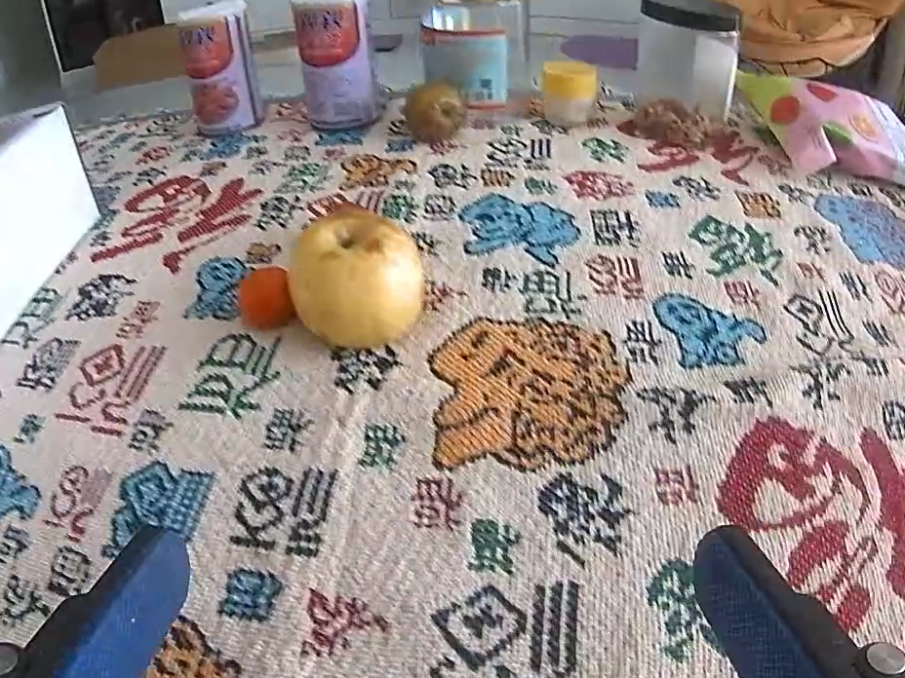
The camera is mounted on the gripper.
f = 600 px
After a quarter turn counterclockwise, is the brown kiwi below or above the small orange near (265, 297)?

Above.

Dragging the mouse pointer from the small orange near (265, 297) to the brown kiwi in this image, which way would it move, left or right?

Right.

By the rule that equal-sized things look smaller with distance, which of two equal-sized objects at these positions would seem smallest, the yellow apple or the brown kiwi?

The brown kiwi.

